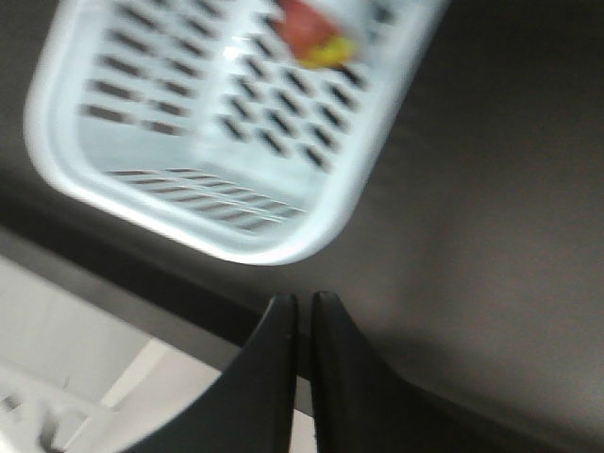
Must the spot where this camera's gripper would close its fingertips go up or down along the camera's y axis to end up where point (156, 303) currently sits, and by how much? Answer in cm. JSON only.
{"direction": "down", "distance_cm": 4.0}

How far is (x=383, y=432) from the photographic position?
62mm

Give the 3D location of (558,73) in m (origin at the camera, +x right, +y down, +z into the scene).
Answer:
(0.176, -0.095, 0.326)

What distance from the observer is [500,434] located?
1.107 ft

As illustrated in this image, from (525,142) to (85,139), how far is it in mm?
295

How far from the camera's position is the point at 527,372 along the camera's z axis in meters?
0.335

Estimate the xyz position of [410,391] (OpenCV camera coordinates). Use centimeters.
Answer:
(1.7, 2.9, 7.5)

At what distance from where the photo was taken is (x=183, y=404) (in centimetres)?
48.1

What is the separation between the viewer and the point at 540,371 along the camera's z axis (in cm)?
33.3

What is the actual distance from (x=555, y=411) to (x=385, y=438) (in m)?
0.335

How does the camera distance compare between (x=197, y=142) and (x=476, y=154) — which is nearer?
(x=476, y=154)

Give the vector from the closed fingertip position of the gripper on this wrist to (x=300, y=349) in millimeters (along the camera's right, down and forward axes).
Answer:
(-2, 77, 242)

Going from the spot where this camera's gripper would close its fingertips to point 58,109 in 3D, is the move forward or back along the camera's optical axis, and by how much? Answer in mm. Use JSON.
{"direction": "forward", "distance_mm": 162}

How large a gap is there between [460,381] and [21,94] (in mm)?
465

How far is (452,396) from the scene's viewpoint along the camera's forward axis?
0.349 m

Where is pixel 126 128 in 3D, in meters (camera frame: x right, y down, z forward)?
(-0.126, -0.059, 0.336)

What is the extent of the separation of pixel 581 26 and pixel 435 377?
0.268 meters

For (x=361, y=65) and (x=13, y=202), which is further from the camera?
(x=13, y=202)

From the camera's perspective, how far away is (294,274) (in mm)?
380

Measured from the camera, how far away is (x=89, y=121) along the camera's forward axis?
0.994 ft

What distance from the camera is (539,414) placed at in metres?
0.333

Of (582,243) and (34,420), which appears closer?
(582,243)

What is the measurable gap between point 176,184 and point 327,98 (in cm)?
13.5

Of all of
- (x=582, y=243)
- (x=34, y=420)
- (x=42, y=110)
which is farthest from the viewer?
(x=34, y=420)

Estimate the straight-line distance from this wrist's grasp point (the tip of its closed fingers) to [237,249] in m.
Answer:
0.132

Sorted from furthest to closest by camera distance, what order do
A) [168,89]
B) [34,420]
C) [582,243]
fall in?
[34,420] > [168,89] > [582,243]

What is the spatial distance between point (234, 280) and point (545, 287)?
9.28 inches
